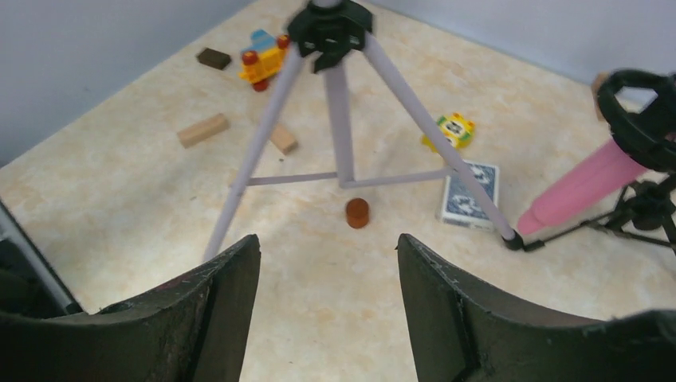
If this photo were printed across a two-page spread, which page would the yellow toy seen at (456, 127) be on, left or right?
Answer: right
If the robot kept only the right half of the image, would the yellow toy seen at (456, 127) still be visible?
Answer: yes
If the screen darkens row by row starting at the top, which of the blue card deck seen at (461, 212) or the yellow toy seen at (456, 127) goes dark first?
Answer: the yellow toy
